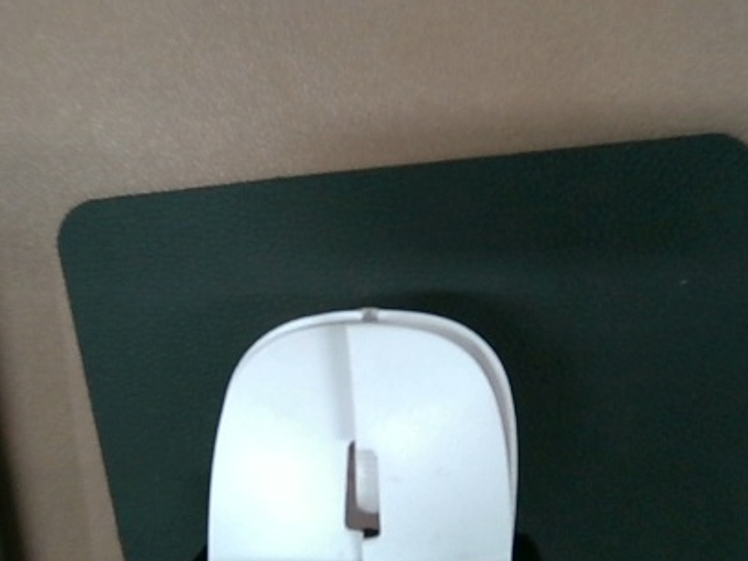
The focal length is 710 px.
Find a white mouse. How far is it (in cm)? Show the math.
Pixel: (364, 468)
Edge pixels: (208, 533), (511, 533)
Apparent size = 511 - 208 = 303 px
Real size ≈ 5.8 cm
Distance = focal length · real size / apparent size = 710 · 5.8 / 303 = 13.6 cm
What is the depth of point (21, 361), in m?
0.174
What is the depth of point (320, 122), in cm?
15.9
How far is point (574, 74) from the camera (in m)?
0.156
